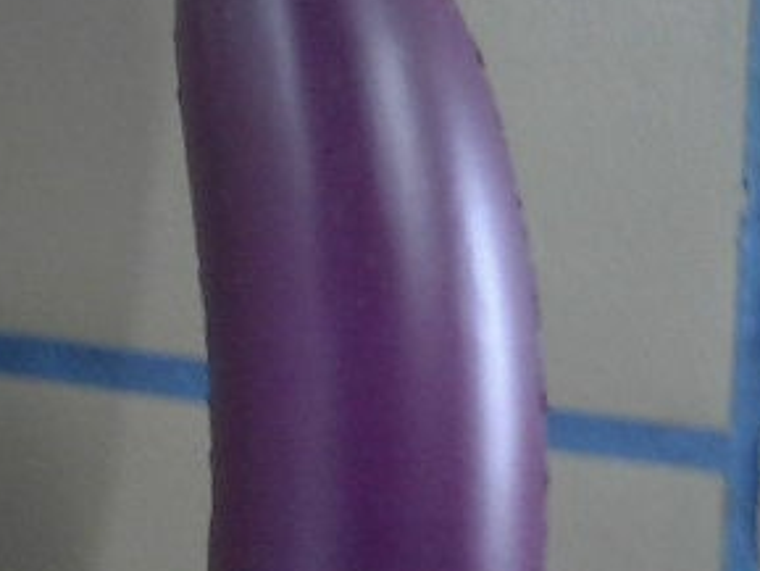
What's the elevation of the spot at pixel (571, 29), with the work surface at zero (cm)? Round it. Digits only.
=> 0
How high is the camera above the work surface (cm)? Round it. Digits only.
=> 29
